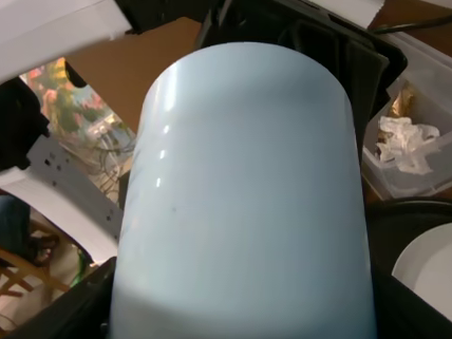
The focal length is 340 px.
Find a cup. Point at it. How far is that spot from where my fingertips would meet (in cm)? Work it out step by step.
Where the fingertips would meet: at (240, 277), depth ≈ 9.5 cm
Cup: at (244, 194), depth ≈ 7.3 cm
Forward = object depth - fingertip depth = 7.3 - 9.5 = -2.2 cm
Right of the fingertips ≈ 0.1 cm
Down from the fingertips ≈ -2.6 cm
Straight-line distance = sqrt(forward^2 + right^2 + down^2) = sqrt((-2.2)^2 + 0.1^2 + (-2.6)^2) = 3.4 cm
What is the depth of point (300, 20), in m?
0.140
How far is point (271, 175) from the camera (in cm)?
7.5
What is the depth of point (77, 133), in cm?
268.6
